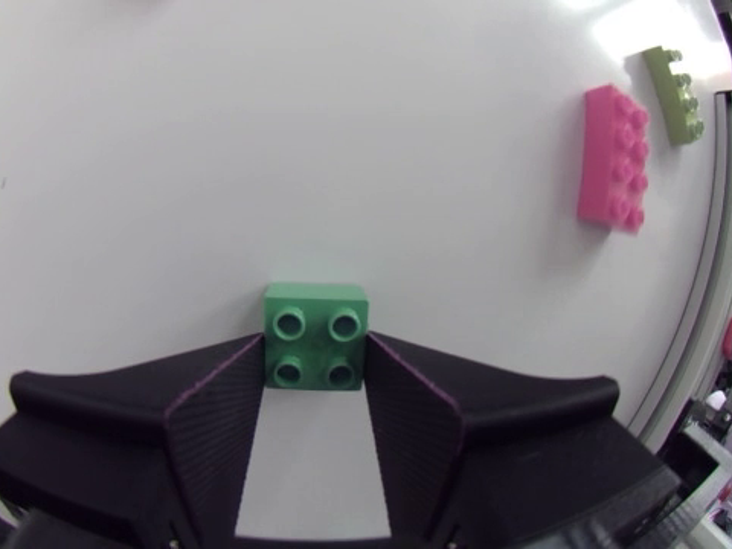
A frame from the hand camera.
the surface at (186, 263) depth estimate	10.9 cm
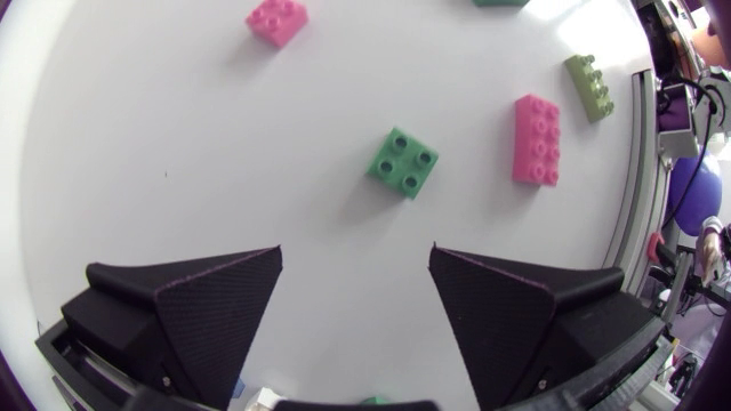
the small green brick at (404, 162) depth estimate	14.3 cm
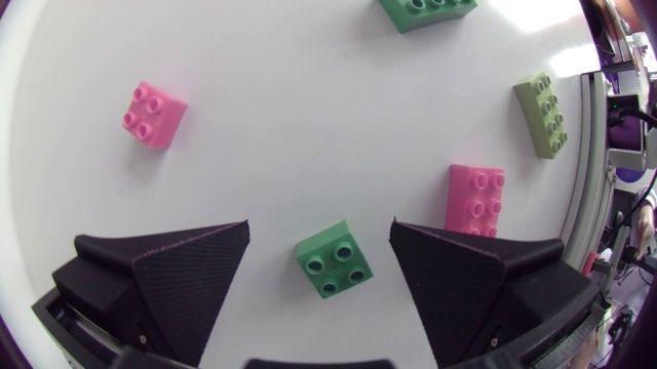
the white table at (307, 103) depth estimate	12.3 cm
